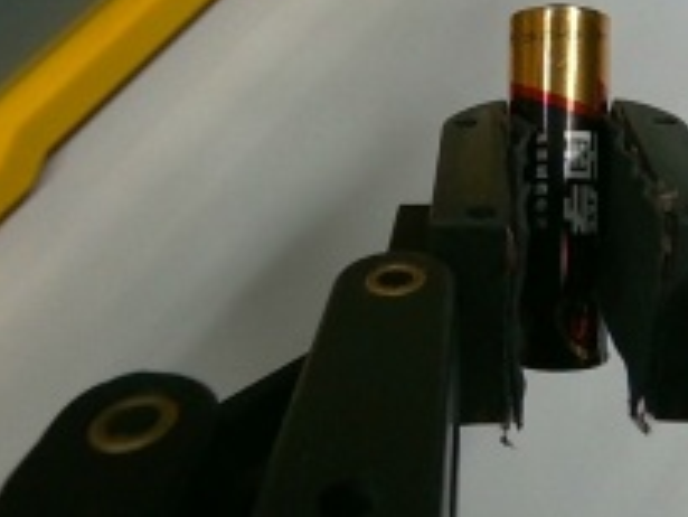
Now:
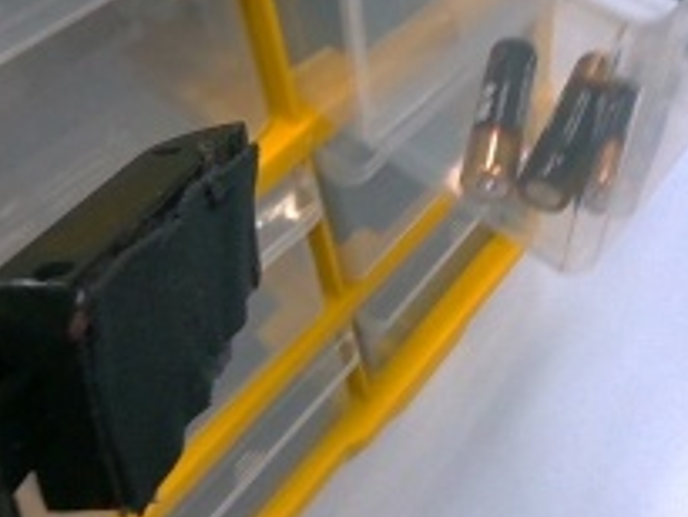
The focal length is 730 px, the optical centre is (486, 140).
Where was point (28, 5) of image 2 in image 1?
out of view
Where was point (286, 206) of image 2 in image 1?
out of view
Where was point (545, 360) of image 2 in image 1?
out of view
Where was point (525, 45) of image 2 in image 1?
out of view
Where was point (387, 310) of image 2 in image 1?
out of view
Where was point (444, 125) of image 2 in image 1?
out of view
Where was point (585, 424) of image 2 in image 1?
out of view
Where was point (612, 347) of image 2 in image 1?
out of view
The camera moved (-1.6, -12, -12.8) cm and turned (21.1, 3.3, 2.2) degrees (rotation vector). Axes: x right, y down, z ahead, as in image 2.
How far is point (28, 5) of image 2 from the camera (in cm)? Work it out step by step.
Match in image 1: out of view, so can't triangulate
Estimated depth ~ 11.7 cm
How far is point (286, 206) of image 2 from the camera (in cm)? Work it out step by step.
Match in image 1: out of view, so can't triangulate
Estimated depth ~ 20.7 cm
